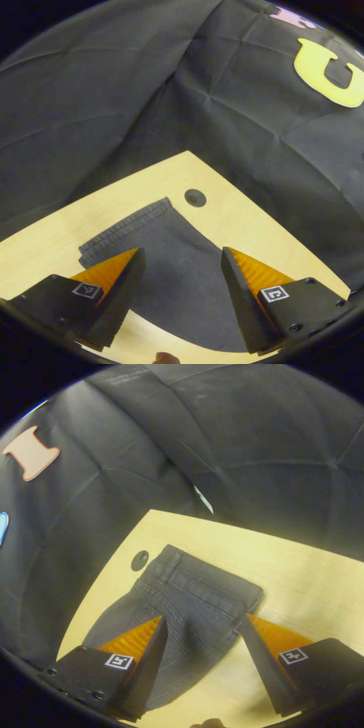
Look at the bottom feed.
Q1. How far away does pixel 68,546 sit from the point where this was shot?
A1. 52 centimetres.

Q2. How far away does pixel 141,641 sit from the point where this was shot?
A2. 10 centimetres.

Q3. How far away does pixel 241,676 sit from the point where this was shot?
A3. 13 centimetres.

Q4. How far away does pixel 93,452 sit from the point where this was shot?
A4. 46 centimetres.

